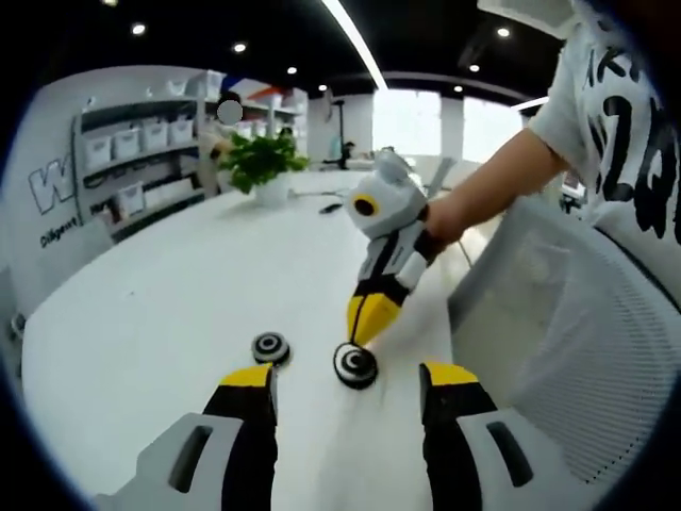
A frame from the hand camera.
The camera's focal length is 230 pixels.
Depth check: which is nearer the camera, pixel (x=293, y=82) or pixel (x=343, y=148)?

Pixel (x=343, y=148)

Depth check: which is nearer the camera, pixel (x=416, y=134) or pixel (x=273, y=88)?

Pixel (x=273, y=88)

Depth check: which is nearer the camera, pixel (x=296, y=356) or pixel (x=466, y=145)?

Pixel (x=296, y=356)

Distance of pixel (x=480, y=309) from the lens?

Roughly 0.28 m

